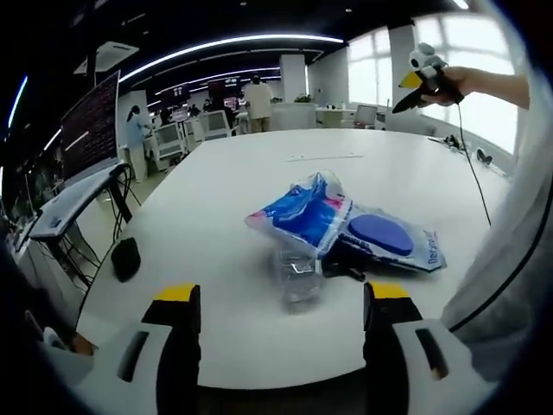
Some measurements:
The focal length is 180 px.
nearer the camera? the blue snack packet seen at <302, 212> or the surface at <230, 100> The blue snack packet seen at <302, 212>
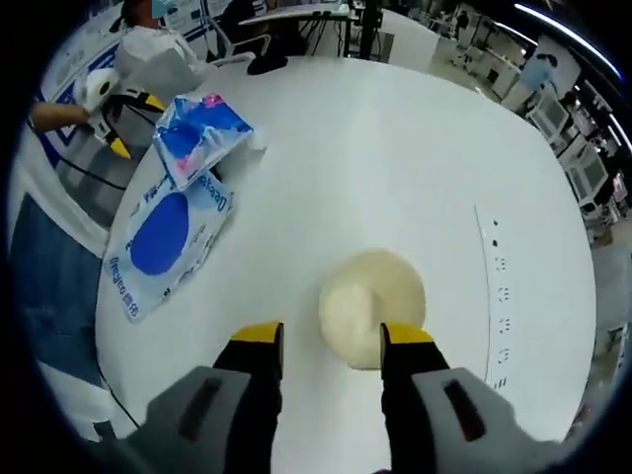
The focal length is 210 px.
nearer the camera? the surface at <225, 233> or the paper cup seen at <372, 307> The paper cup seen at <372, 307>
